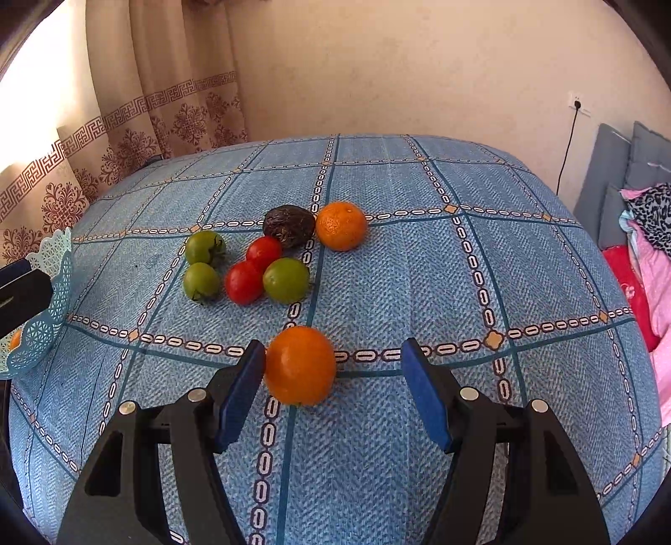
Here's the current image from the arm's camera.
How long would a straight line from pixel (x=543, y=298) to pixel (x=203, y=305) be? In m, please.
Best guess: 0.249 m.
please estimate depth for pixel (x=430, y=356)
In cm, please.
Depth: 13.1 cm.
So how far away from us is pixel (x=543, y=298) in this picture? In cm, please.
Around 14.0 cm.
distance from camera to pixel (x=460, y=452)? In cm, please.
4.8 cm from the camera.
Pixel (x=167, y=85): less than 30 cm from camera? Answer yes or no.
No
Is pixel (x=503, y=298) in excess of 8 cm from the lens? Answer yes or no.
Yes
